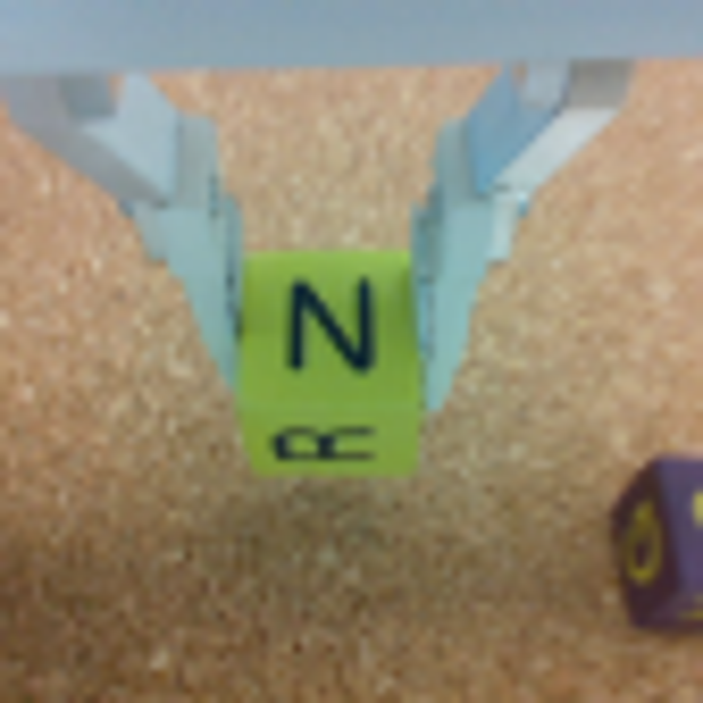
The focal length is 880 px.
Of the two, the point at 523,673 and the point at 564,205, which is closest to the camera?

the point at 523,673

what depth is the point at 263,138 at
Give it in centimetres.

30.9cm

Which sits further from the lens, the point at 598,280 or the point at 163,497?

the point at 598,280

From where this photo was taken, how far away is the point at 539,263 in centimetres?

29.3cm

I'd like the distance from the camera to the point at 581,263. Give it in centimetres.

29.5cm

